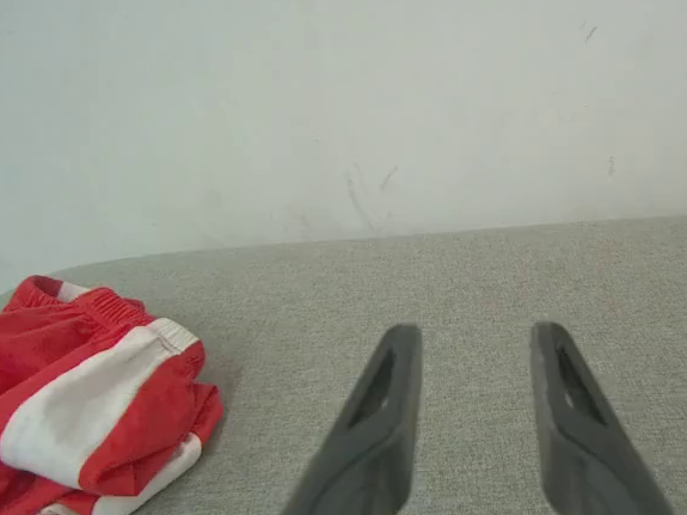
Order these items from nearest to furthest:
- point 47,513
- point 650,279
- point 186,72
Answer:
point 47,513, point 650,279, point 186,72

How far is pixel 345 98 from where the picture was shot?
570 mm

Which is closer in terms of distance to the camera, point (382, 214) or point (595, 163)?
point (595, 163)

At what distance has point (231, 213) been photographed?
2.172 ft

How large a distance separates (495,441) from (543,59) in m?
0.379

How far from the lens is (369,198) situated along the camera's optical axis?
2.050 feet

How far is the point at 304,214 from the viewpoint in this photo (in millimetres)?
648

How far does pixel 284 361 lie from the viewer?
357 millimetres

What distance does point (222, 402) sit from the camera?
33.8 cm

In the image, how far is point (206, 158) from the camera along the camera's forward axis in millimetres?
631

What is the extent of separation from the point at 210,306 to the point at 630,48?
41.1cm

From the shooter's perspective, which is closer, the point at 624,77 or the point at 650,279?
the point at 650,279

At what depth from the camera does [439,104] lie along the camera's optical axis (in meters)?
0.554

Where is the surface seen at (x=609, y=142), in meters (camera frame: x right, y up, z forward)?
(0.258, 0.114, 0.541)

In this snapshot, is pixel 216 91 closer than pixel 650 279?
No

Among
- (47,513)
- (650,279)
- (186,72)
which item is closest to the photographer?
(47,513)

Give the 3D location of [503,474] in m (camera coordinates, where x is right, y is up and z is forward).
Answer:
(0.068, -0.095, 0.249)

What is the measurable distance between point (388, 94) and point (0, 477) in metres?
0.409

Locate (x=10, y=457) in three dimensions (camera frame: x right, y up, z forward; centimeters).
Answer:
(-13.2, -8.1, 27.6)

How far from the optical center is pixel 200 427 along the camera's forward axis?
31.1 cm

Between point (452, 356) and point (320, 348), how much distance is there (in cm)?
7.9

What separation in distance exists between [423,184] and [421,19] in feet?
0.529

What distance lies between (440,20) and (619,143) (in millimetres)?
210
